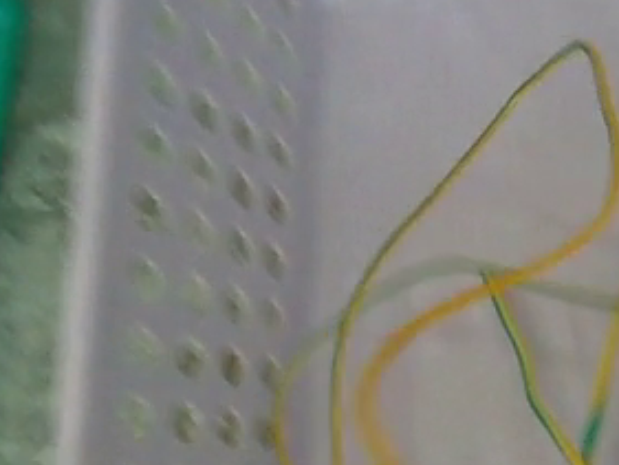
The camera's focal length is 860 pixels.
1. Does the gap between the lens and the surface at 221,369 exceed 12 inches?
Nope.
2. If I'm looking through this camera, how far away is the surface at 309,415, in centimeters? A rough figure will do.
Approximately 23 centimeters.
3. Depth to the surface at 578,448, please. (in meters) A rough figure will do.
Approximately 0.19 meters.
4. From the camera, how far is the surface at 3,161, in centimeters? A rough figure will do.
Approximately 32 centimeters.
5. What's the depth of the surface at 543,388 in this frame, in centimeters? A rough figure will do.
Approximately 20 centimeters.
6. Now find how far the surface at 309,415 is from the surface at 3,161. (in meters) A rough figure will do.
Approximately 0.16 meters.
